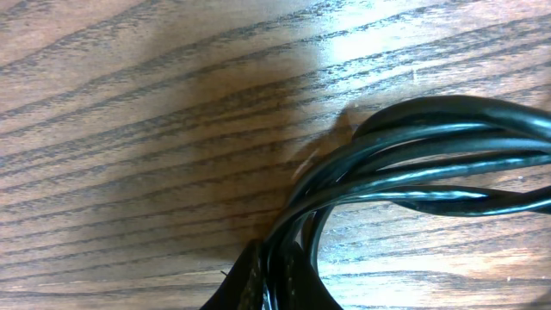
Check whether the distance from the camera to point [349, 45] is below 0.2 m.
yes
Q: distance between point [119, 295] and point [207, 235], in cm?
4.2
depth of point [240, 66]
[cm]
8.2
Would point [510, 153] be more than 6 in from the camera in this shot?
no
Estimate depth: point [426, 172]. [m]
0.084
